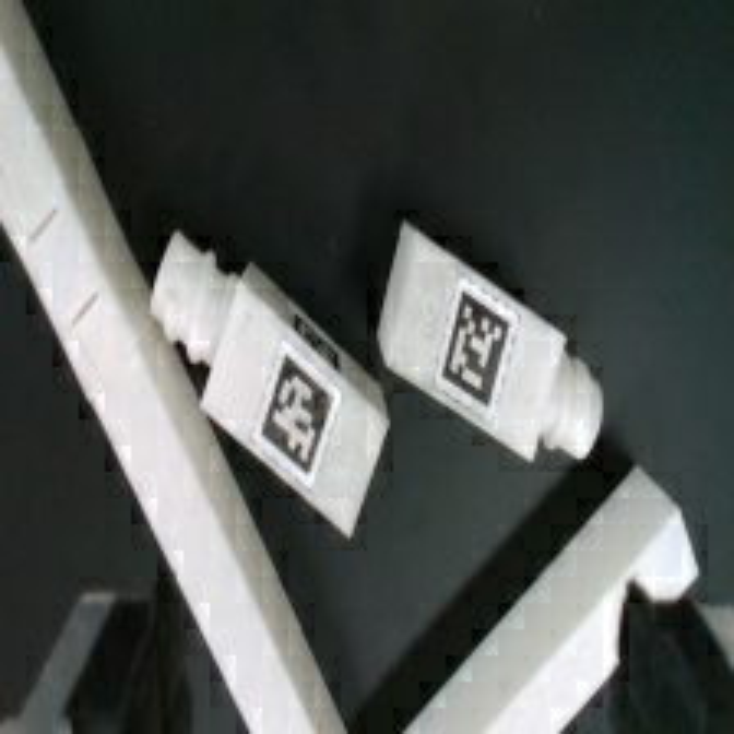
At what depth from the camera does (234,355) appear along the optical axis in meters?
0.184

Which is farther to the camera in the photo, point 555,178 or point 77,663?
point 555,178

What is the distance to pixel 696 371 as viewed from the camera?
0.237 meters

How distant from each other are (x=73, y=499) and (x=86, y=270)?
68 mm

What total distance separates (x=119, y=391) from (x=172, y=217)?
0.150 ft

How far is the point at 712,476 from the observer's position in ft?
0.802

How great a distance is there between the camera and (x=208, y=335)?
189 mm

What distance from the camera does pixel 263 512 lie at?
22.4cm

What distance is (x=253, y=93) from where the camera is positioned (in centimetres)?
20.3

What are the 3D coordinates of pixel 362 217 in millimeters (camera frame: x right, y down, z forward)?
(-4, -33, 213)

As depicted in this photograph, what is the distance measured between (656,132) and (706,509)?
0.104 m

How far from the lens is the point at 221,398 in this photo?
7.31 inches

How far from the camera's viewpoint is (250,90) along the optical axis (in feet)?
0.665

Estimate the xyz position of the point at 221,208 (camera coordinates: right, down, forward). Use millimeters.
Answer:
(-60, -34, 207)

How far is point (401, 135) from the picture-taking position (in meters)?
0.211

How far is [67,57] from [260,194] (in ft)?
0.248

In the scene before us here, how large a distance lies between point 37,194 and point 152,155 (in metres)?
0.042

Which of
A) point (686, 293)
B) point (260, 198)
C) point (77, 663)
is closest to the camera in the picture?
point (77, 663)

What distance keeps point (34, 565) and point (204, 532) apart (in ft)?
0.275

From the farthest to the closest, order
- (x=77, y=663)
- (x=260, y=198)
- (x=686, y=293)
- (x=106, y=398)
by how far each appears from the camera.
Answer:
(x=686, y=293)
(x=260, y=198)
(x=106, y=398)
(x=77, y=663)

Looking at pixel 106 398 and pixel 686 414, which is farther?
pixel 686 414

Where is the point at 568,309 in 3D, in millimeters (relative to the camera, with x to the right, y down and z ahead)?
(86, -13, 227)
